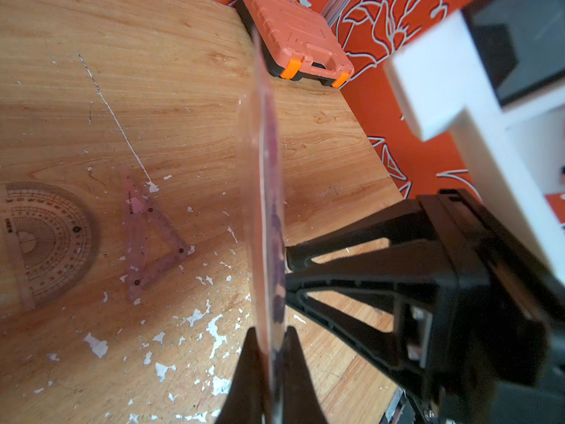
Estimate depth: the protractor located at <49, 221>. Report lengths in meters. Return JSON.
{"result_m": 0.198}
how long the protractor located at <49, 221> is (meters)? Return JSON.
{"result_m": 0.092}
